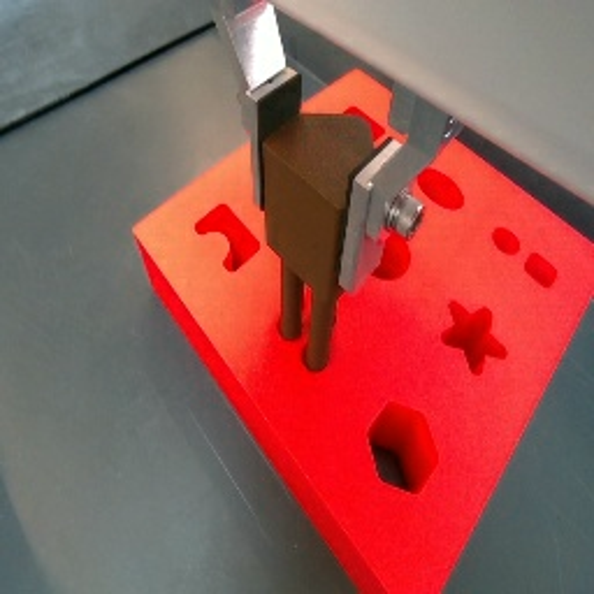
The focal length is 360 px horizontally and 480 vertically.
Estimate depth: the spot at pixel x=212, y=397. About 24.1 cm
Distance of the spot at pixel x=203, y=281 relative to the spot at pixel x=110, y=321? About 8.9 cm
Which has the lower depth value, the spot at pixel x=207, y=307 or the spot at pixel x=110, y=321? The spot at pixel x=207, y=307
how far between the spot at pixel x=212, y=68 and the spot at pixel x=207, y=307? About 28.0 cm
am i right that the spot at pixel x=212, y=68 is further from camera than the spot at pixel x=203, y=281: Yep
